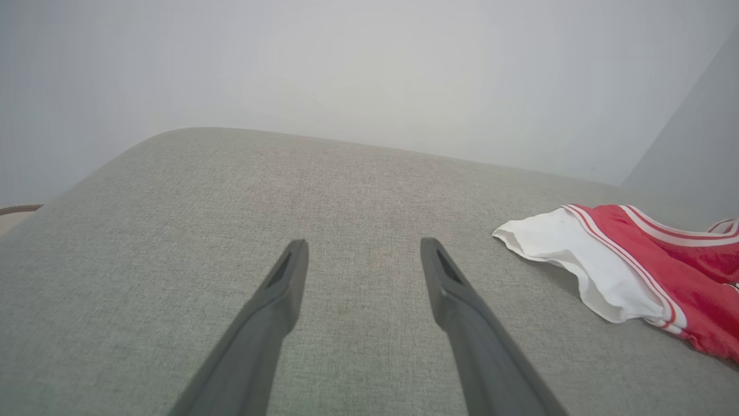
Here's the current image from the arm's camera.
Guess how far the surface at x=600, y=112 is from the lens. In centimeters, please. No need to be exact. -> 59 centimeters.
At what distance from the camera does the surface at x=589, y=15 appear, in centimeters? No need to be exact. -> 48 centimeters.
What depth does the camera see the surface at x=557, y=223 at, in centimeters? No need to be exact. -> 30 centimeters.
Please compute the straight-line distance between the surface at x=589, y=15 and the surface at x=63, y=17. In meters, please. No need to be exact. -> 0.98 meters.
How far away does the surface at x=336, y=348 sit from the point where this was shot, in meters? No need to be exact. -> 0.18 meters.
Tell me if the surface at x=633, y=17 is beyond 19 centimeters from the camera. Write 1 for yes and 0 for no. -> 1
